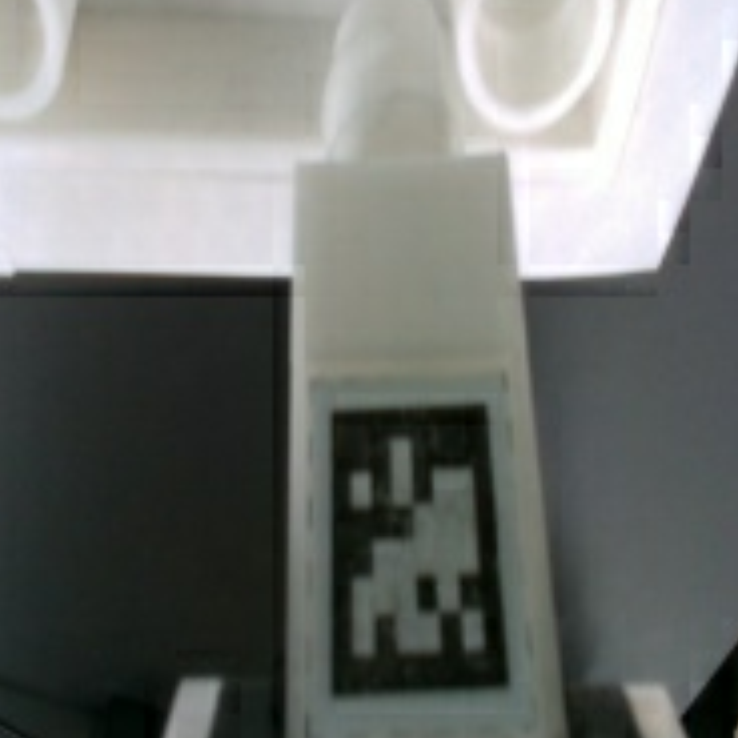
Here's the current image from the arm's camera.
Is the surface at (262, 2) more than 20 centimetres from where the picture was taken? No
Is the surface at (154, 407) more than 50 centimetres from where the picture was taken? No
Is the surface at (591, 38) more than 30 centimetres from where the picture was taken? No
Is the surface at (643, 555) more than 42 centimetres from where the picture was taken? No
